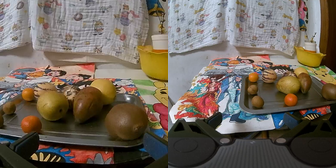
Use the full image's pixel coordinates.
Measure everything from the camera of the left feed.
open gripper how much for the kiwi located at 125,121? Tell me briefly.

The kiwi located at 125,121 has a width of 6.1 cm.

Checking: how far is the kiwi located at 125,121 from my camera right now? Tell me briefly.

In camera coordinates, the kiwi located at 125,121 has a depth of 19.9 cm.

